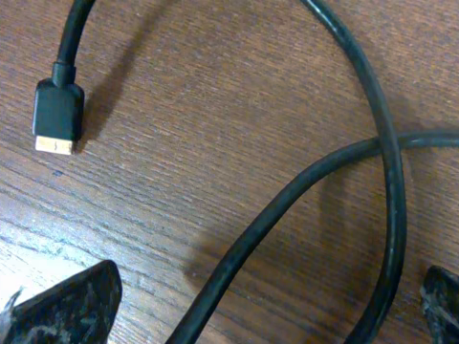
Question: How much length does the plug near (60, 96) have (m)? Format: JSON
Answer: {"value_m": 0.035}

